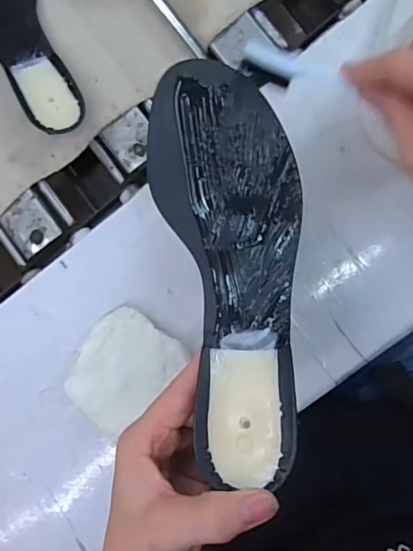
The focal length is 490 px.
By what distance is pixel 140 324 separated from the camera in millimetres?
410

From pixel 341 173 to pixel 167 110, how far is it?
0.518 feet

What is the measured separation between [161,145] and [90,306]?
17.1cm

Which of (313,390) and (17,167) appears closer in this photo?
(313,390)

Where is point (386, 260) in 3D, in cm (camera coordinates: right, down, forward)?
(14.6, -1.2, 40.8)

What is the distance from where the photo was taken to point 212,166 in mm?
333

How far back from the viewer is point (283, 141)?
330mm

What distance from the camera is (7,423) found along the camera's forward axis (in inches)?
17.26

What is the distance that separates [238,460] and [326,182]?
0.815 feet

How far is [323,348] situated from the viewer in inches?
16.18

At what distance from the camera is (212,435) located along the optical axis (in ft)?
0.847

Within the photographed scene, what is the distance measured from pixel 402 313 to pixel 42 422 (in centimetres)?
32.6

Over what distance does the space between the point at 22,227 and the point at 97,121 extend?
128mm

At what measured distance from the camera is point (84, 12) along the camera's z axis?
47.4 cm

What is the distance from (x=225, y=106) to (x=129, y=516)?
26.5 cm

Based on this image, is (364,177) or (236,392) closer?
(236,392)

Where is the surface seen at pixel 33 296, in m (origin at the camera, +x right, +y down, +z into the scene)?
(-0.160, 0.019, 0.441)

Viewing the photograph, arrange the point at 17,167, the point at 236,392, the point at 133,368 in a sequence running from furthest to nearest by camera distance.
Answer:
the point at 17,167, the point at 133,368, the point at 236,392

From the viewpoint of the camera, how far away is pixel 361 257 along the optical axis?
0.408 m

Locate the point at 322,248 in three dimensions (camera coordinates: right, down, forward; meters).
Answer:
(0.095, -0.022, 0.410)

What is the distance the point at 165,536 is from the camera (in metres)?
0.241

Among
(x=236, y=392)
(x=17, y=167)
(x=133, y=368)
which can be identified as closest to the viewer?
(x=236, y=392)

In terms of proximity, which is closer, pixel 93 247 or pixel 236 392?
pixel 236 392
